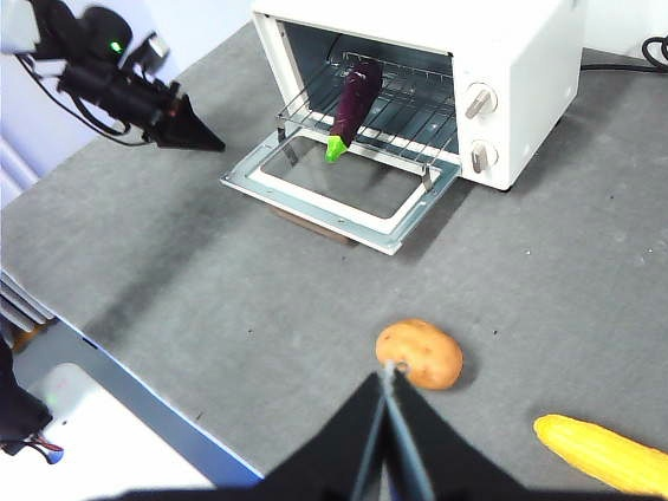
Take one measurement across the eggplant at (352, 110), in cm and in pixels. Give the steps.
Actual size ≈ 3.7 cm
Endpoints: (338, 104), (365, 116)
Size in the image = √((365 - 338)² + (116 - 104)²) = 30 px
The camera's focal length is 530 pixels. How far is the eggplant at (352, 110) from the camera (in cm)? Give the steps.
Distance from the camera = focal length · actual size / size in the image = 530 · 3.7 / 30 = 65.4 cm
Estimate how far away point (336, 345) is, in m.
0.594
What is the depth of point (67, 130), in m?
1.474
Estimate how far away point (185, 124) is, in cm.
68.4
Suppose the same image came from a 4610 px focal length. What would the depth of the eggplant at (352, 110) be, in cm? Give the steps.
Distance from the camera = focal length · actual size / size in the image = 4610 · 3.7 / 30 = 568.6 cm
